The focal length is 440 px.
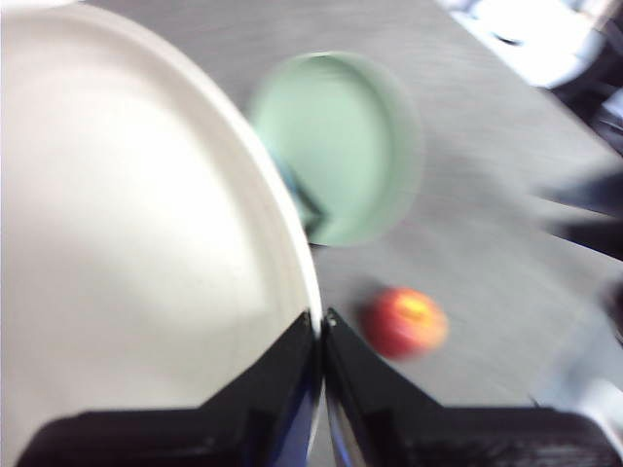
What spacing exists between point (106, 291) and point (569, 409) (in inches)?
21.45

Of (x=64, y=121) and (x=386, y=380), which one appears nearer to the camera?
(x=386, y=380)

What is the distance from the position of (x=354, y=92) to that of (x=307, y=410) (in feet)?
1.344

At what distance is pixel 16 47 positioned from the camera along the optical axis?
0.135 metres

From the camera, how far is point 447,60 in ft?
2.439

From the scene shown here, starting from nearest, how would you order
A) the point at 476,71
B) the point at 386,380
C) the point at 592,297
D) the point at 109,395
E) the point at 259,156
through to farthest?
1. the point at 386,380
2. the point at 259,156
3. the point at 109,395
4. the point at 592,297
5. the point at 476,71

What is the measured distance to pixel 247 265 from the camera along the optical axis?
5.56 inches

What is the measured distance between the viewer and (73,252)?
0.495 ft

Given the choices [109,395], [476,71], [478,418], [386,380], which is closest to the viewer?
[478,418]

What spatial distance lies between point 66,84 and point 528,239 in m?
0.606

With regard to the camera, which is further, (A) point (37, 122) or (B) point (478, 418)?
(A) point (37, 122)

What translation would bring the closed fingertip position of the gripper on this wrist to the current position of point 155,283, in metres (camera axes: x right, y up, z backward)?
(-0.054, 0.010, -0.015)

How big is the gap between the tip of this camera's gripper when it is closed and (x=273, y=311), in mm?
17

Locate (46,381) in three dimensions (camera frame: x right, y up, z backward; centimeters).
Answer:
(-9.9, -5.4, -16.2)

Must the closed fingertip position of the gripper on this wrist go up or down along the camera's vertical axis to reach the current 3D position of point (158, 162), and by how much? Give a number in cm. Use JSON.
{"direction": "up", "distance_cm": 4.9}

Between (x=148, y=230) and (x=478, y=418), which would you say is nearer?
(x=478, y=418)

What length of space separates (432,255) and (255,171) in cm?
46.5

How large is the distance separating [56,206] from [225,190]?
0.059 m

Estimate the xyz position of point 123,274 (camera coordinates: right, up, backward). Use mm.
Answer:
(-66, -14, -149)

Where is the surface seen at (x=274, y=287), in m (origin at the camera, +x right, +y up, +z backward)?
(-0.014, -0.017, -0.141)

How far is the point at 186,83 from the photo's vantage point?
132 mm

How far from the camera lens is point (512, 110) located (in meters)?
0.722

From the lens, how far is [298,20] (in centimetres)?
72.8

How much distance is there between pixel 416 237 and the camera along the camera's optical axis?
574 mm

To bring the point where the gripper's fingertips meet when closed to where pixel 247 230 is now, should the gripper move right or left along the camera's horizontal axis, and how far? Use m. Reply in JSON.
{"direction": "left", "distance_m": 0.022}

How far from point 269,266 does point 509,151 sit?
638 mm

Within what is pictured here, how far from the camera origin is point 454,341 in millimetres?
510
